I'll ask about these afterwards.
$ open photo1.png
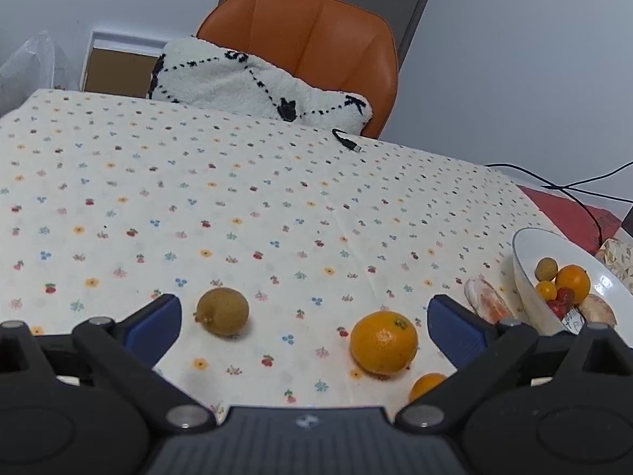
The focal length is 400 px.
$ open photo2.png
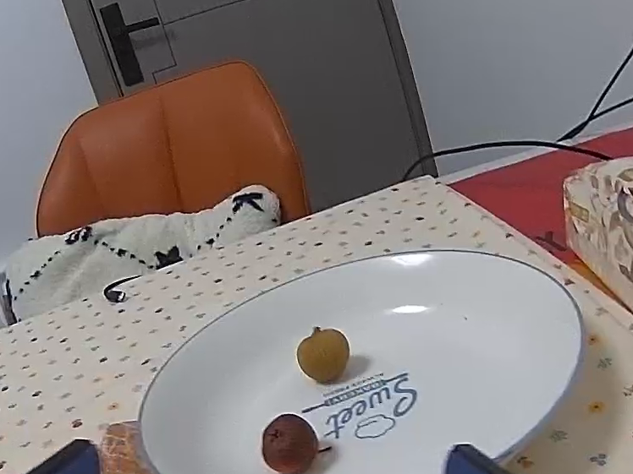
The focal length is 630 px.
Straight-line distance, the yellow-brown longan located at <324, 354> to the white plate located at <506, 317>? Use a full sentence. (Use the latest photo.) The distance of the yellow-brown longan located at <324, 354> from the white plate located at <506, 317> is about 0.092 m.
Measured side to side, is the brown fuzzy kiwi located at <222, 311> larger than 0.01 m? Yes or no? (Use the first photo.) yes
